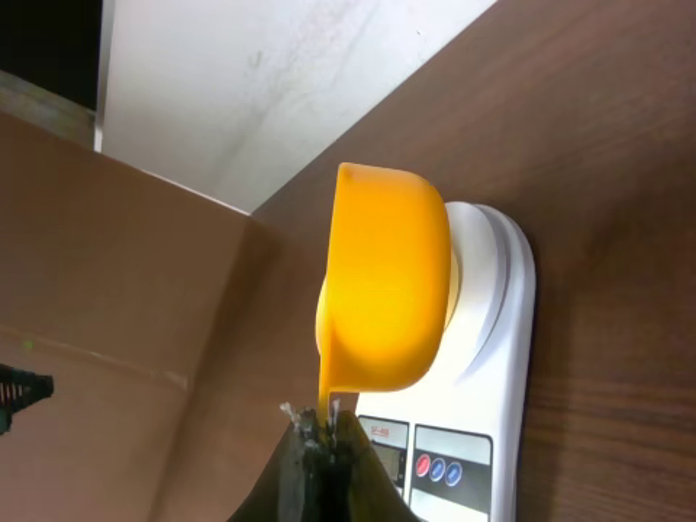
Operator: Quick one: depth of the spot at pixel x=80, y=125?
a. 1.049 metres
b. 1.959 metres
Robot: a
Operator: How do the spot at pixel x=255, y=303 and the spot at pixel x=161, y=326 compare, which is closer to the camera?
a. the spot at pixel x=255, y=303
b. the spot at pixel x=161, y=326
Robot: a
Operator: Which one is closer up, the spot at pixel x=50, y=415 or the spot at pixel x=435, y=132?
a. the spot at pixel x=50, y=415
b. the spot at pixel x=435, y=132
Robot: b
Operator: Find the distance between the spot at pixel x=263, y=147 and the camera.
a. 1.416 metres
b. 2.373 metres
c. 0.845 metres
Robot: c
Operator: what is distance of the spot at pixel x=83, y=344 to the camera
a. 1.653 metres
b. 2.957 metres
c. 0.517 metres
d. 0.925 metres
Robot: d
Operator: Determine the distance from the spot at pixel x=435, y=132 to the spot at pixel x=263, y=147.
a. 0.439 metres
b. 0.888 metres
Robot: a
